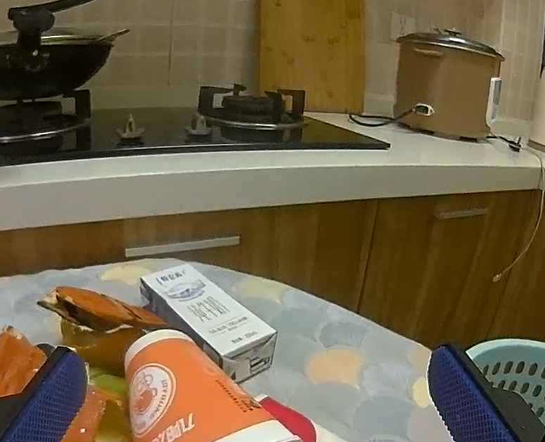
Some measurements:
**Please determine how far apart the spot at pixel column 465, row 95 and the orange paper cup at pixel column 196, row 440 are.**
95.0 cm.

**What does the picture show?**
It shows a gripper's view of a cluttered table in front of a kitchen counter with a gas stove.

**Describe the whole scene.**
A table with a patterned cover holds an orange cup, a white carton and some other items, with two dark blue gripper fingers at the edges of the view. Behind it is a kitchen counter with wooden cabinets, a black gas stove with a wok on it, a wooden board against the tiled wall and a brown cooker with a lid. Part of a light green basket with holes shows at the lower right.

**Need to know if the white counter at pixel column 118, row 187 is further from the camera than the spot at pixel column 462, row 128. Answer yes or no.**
No.

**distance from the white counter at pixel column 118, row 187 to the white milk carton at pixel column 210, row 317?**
19.6 cm.

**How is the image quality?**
The image is somewhat soft and grainy, but the main objects are still easy to make out.

